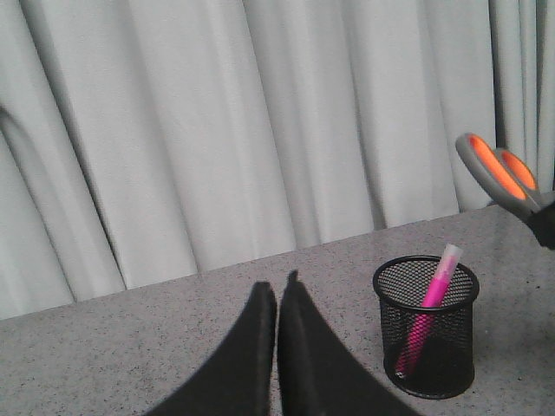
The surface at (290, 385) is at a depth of 8 centimetres.
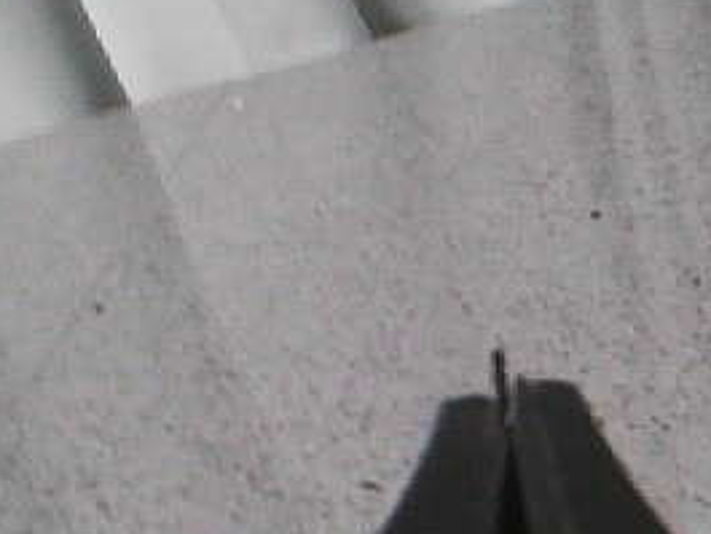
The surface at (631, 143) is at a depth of 42 centimetres.
